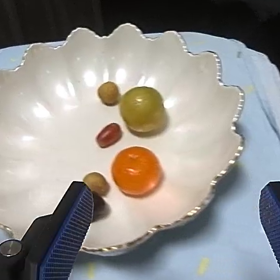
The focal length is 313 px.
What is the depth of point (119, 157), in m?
0.274
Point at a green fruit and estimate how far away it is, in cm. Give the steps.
Location: (142, 110)
Edges: (136, 86), (149, 135)
Apparent size = √((149 - 136)² + (135 - 86)²) = 51 px
True size ≈ 5.3 cm
Depth = focal length · true size / apparent size = 313 · 5.3 / 51 = 32.5 cm
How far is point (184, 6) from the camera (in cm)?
59.8
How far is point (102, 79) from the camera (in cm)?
38.3
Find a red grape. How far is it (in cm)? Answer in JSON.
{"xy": [109, 135], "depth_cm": 31.8}
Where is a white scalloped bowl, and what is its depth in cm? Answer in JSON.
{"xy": [29, 138], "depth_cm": 32.8}
